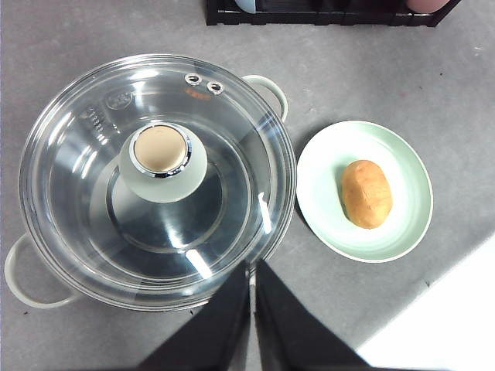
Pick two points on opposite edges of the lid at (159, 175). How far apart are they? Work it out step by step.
Physical size: about 24.9 cm
Edges: (45, 259), (263, 101)
Apparent size = sqrt((263 - 45)^2 + (259 - 101)^2) = 269 px
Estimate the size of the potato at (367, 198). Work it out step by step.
Physical size: about 9.1 cm
Edges: (358, 161), (374, 227)
Apparent size = sqrt((374 - 358)^2 + (227 - 161)^2) = 68 px
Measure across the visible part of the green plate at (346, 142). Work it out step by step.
Physical size: about 20.9 cm
Edges: (364, 121), (364, 261)
Apparent size = 261 - 121 = 140 px
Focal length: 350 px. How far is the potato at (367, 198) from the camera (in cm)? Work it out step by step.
Depth = focal length * physical size / apparent size = 350 * 9.1 / 68 = 46.8 cm
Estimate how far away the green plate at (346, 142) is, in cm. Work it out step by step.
Depth = focal length * physical size / apparent size = 350 * 20.9 / 140 = 52.2 cm
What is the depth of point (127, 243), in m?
0.402
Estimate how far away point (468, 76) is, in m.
0.617
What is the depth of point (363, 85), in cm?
57.4
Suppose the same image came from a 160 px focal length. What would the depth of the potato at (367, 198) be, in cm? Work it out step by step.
Depth = focal length * physical size / apparent size = 160 * 9.1 / 68 = 21.4 cm
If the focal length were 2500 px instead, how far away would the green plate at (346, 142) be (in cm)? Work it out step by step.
Depth = focal length * physical size / apparent size = 2500 * 20.9 / 140 = 373.2 cm
